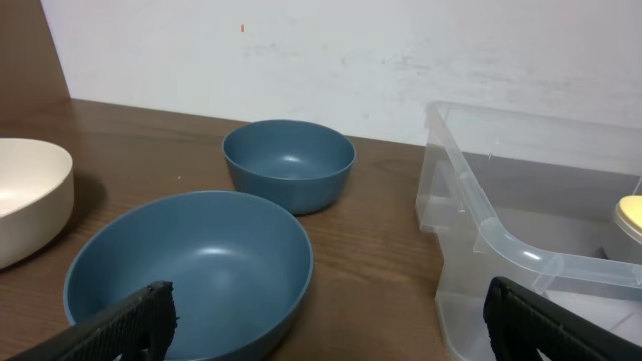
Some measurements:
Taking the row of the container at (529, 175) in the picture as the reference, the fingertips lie below it.
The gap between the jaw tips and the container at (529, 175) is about 423 millimetres.
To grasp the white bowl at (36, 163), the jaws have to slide left.
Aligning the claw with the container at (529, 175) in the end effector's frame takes 267 millimetres right and 106 millimetres down.
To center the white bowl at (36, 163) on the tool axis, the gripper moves 308 millimetres left and 64 millimetres down.
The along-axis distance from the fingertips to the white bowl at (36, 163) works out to 248 millimetres.
